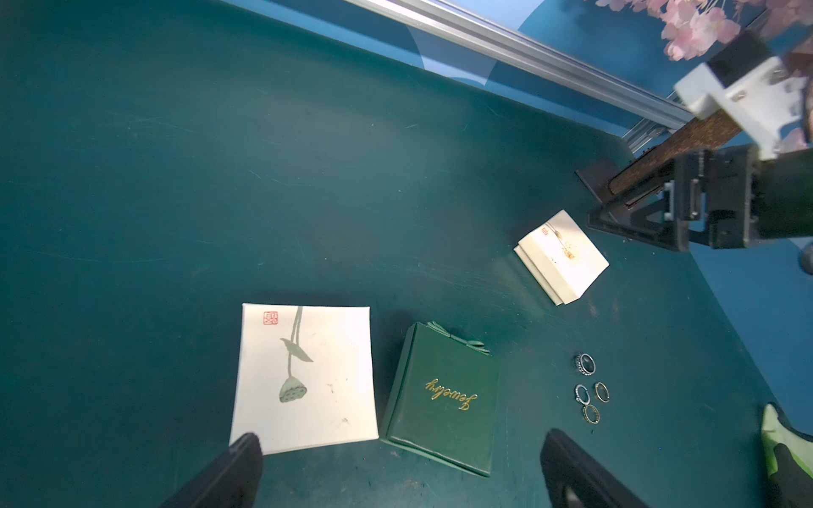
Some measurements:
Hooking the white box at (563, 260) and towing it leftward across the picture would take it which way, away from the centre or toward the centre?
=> Toward the centre
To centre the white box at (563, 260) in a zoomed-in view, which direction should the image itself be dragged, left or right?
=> Left
